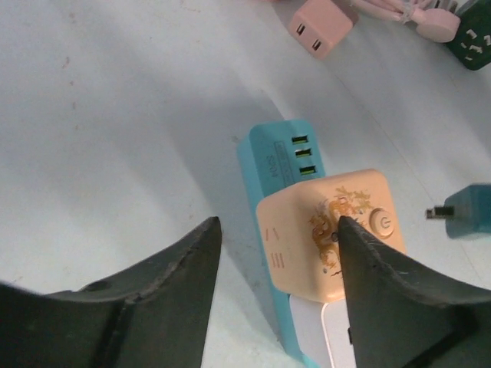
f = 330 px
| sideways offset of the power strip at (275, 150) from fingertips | 0.3 cm to the left. |
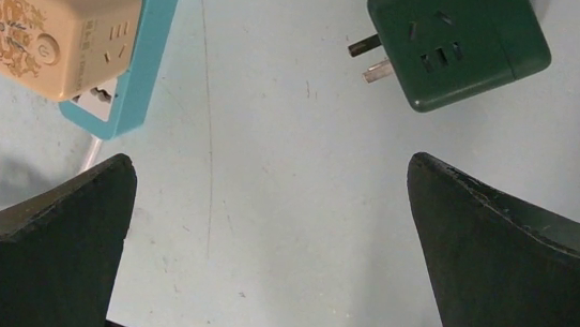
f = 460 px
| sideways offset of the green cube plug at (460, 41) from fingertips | 7.6 cm to the right. |
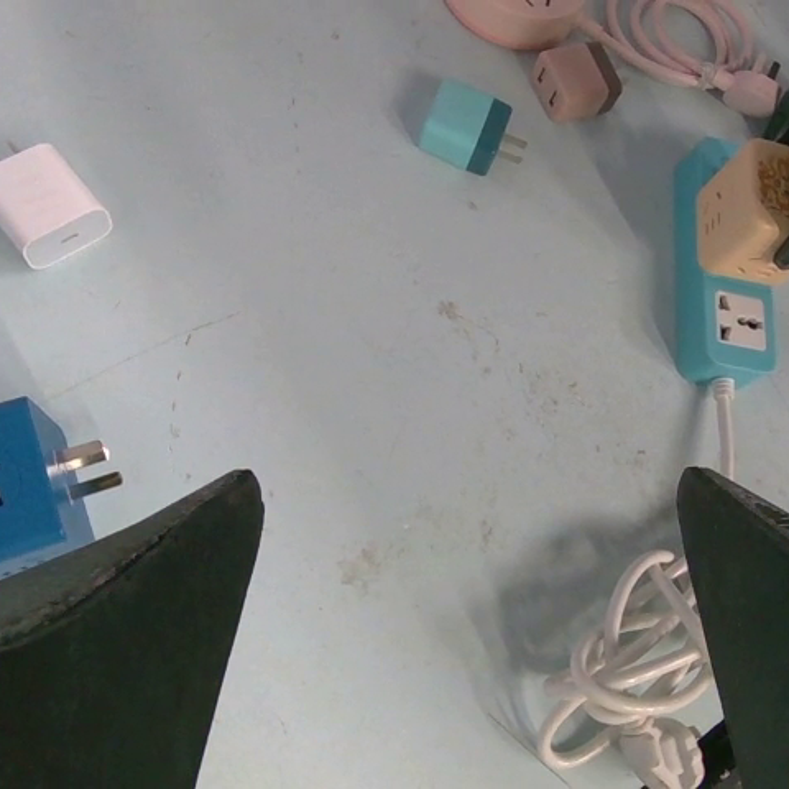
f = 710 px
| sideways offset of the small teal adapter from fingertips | 0.5 cm to the left. |
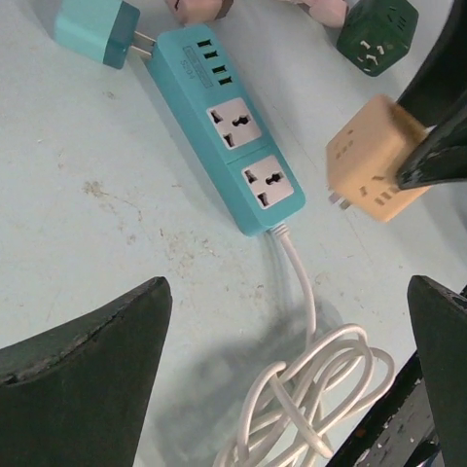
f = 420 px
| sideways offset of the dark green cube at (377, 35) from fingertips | 8.2 cm to the right. |
